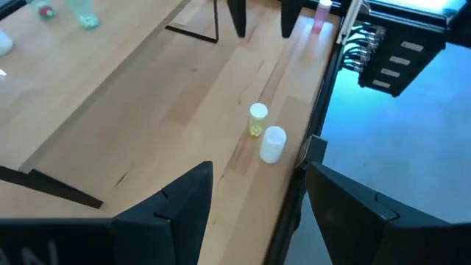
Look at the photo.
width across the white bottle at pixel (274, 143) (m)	0.031
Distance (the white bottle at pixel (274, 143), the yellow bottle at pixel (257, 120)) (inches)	1.9
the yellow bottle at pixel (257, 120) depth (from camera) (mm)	356
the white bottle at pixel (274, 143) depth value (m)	0.327
